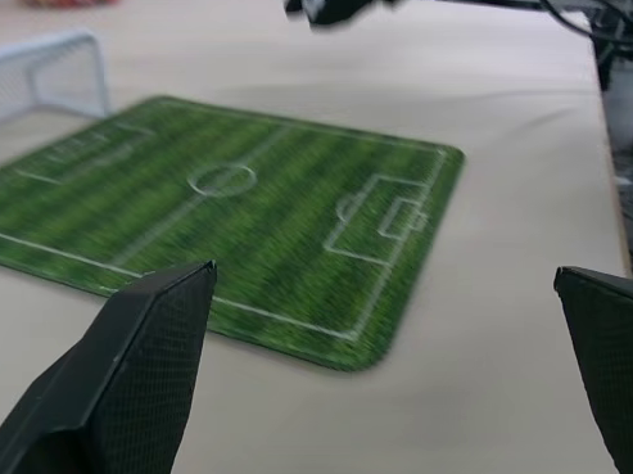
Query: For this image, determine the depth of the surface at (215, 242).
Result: Roughly 224 mm.
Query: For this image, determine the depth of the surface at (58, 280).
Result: Roughly 202 mm.
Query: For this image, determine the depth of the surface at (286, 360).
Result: Roughly 169 mm.
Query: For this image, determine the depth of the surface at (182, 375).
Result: Roughly 84 mm.
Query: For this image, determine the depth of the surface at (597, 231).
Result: Roughly 236 mm.
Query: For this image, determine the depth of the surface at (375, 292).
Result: Roughly 195 mm.
